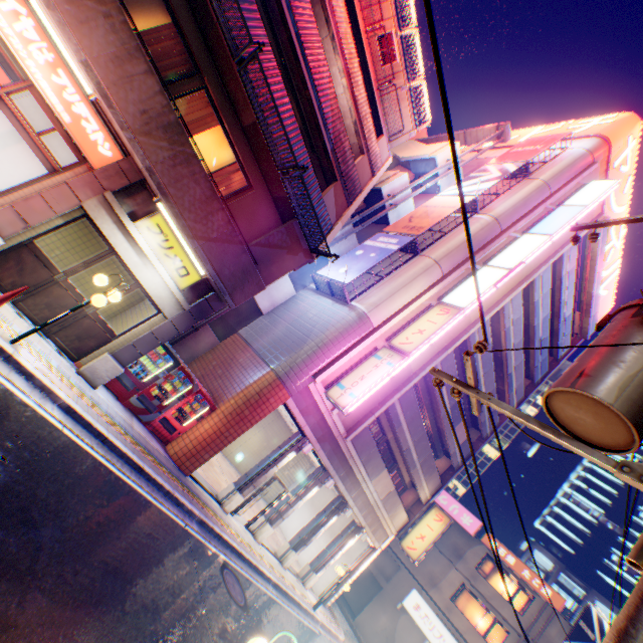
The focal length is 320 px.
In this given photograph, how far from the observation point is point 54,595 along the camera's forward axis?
4199 mm

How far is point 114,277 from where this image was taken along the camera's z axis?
36.0 feet

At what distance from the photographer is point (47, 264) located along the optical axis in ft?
25.3

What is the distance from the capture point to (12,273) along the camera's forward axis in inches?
293

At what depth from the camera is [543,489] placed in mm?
51969

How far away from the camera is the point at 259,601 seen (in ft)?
34.8

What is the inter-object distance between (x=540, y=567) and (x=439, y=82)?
63.1 meters

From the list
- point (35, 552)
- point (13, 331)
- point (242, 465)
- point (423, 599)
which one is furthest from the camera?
point (423, 599)

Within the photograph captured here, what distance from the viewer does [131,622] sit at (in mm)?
5074

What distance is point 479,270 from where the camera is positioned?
52.3ft

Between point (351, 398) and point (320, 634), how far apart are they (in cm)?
1195

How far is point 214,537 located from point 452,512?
2583 centimetres

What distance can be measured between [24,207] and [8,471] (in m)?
5.60

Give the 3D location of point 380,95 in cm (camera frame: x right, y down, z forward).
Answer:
(303, -1162, 1656)

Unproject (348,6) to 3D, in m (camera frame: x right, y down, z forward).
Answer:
(1.24, -14.66, 14.96)

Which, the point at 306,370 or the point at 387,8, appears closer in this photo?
the point at 306,370

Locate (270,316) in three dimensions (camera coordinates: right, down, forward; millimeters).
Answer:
(-2530, -225, 16031)

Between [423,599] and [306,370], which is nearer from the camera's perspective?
[306,370]

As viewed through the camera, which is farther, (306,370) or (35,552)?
(306,370)

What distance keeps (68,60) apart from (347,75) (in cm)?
1046

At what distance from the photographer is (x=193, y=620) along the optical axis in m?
6.61

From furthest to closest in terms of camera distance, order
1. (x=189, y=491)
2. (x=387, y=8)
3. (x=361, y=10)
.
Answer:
(x=387, y=8) → (x=361, y=10) → (x=189, y=491)

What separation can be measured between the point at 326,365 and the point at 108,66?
10.5m
